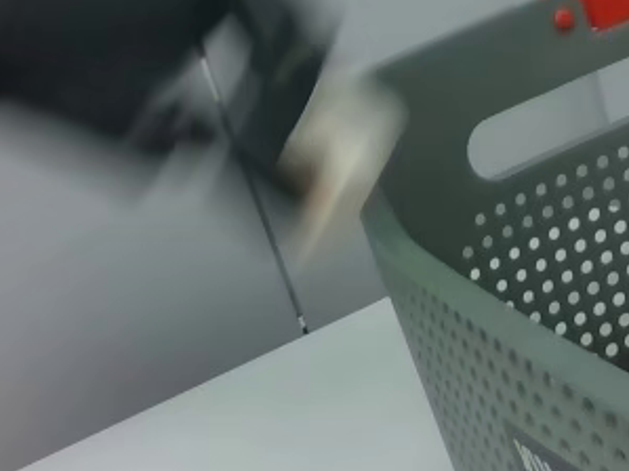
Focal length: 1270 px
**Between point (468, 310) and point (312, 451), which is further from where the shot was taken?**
point (312, 451)

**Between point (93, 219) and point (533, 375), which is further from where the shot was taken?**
point (93, 219)

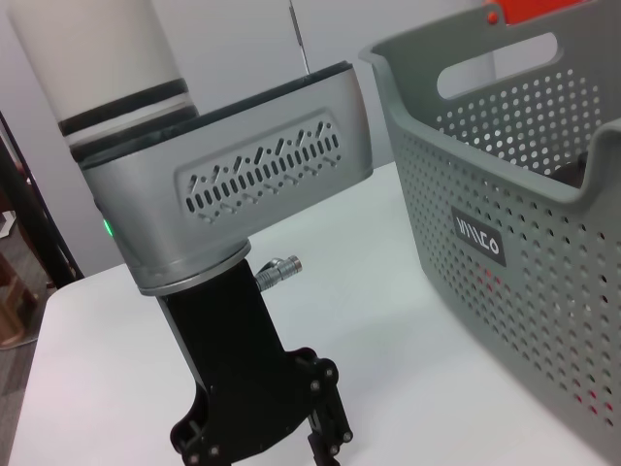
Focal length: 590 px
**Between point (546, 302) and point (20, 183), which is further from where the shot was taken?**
point (20, 183)

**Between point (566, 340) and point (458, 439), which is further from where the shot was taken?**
point (458, 439)

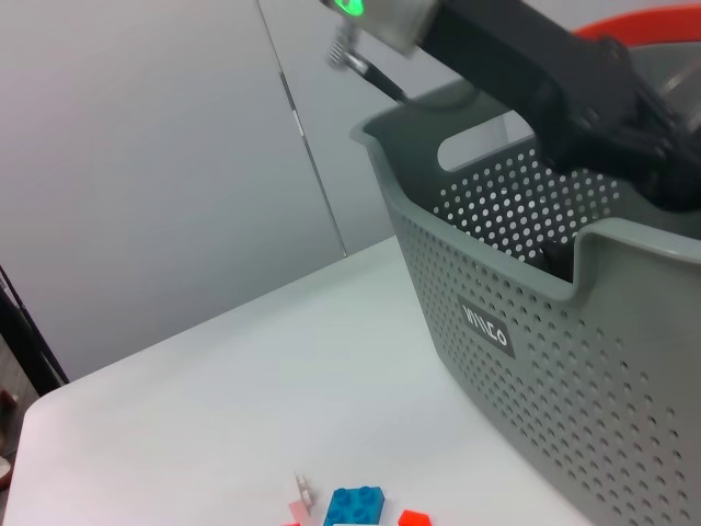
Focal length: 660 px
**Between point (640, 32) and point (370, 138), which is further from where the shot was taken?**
point (640, 32)

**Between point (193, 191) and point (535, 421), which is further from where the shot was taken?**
point (193, 191)

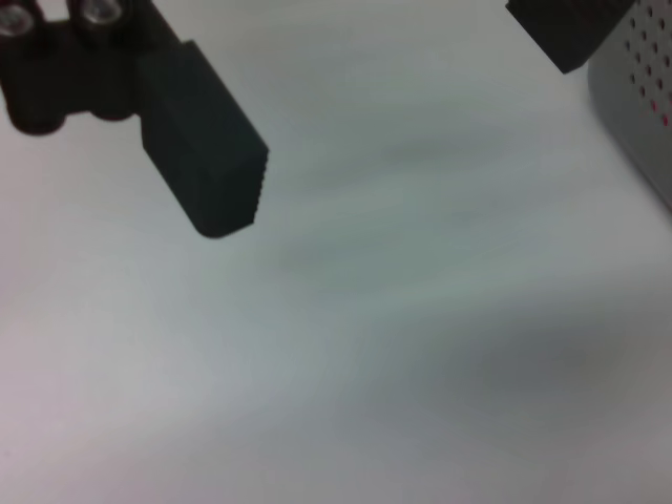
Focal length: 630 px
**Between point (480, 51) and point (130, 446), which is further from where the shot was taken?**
point (480, 51)

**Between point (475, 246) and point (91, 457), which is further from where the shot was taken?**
point (475, 246)

